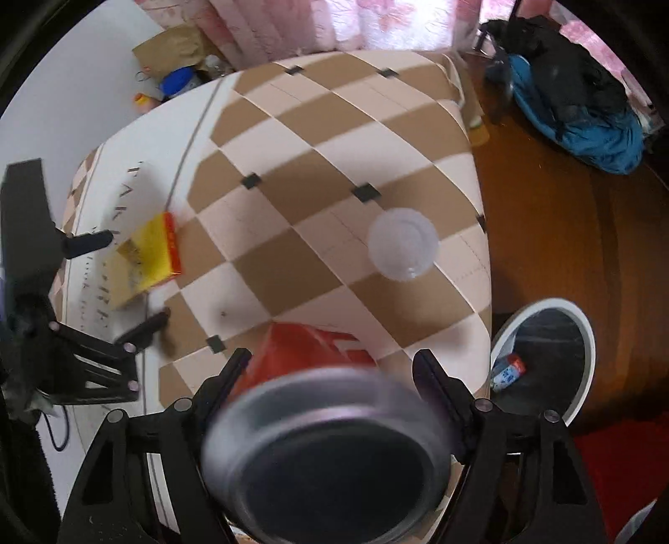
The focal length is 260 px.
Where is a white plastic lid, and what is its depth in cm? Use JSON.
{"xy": [403, 248], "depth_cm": 14.5}
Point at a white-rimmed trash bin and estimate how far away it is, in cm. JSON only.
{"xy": [543, 359], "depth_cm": 36.3}
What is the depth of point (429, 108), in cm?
14.6
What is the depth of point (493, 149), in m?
0.53
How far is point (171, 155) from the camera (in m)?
0.18
